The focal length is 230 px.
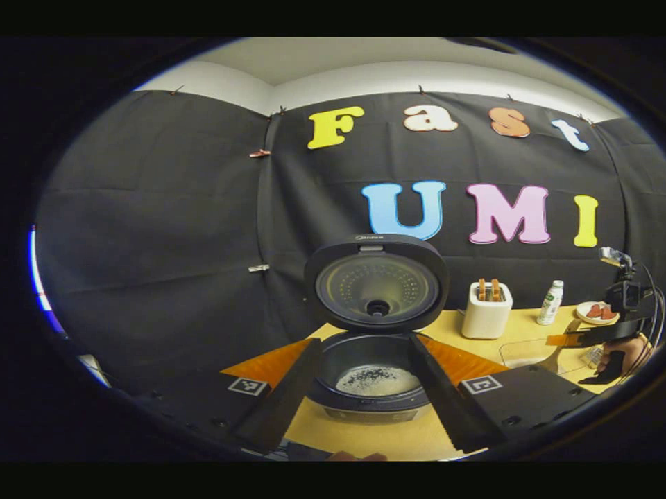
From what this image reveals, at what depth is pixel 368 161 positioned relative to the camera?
832 millimetres

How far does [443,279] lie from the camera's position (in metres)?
0.313

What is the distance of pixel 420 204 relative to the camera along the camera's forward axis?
2.553 ft

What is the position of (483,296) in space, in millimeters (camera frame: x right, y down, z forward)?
(428, 156, 518)

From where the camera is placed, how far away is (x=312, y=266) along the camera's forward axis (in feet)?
1.175

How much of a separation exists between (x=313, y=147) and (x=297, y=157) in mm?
96

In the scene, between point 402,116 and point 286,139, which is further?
point 286,139

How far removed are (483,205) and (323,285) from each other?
69.2 centimetres

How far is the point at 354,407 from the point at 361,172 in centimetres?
86.9

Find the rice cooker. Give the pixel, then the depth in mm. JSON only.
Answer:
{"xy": [374, 398], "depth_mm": 233}

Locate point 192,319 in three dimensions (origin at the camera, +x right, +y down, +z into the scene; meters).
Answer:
(-0.594, 0.321, 0.741)

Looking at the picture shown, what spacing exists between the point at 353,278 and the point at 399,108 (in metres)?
0.867

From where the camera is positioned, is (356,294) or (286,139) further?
(286,139)

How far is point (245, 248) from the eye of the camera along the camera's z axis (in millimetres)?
1005

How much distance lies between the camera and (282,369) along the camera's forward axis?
102mm

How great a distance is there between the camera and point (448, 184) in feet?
2.364

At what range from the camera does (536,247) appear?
60.1 cm

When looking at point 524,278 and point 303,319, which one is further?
point 303,319
